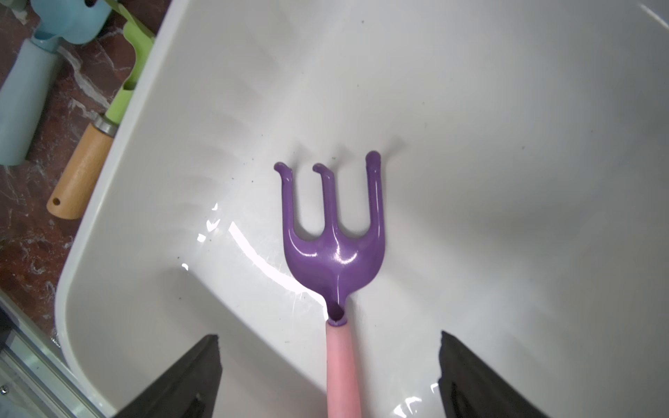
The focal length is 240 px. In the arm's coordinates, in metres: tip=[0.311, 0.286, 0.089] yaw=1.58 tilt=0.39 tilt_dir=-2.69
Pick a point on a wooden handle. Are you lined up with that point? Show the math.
Wooden handle: at (70, 196)
Spot straight below the gripper: (345, 278)
Gap right in the picture: about -0.221 m
Gap up in the picture: about 0.049 m
Picture right, in the arm's axes = (cos(yaw), sin(yaw)) = (cos(1.58), sin(1.58)) = (-0.009, 1.000)
Picture up, in the arm's axes = (-sin(yaw), cos(yaw)) = (-1.000, -0.009)
Move = gap right * picture right + gap up * picture up = -0.221 * (-0.009, 1.000) + 0.049 * (-1.000, -0.009) = (-0.047, -0.221) m
Target = tip + move = (0.311, 0.286) + (-0.047, -0.221) = (0.264, 0.065) m
Distance to move = sqrt((-0.047)^2 + (-0.221)^2) = 0.226 m
Lined up (within 0.02 m)? 0.226 >= 0.02, so no
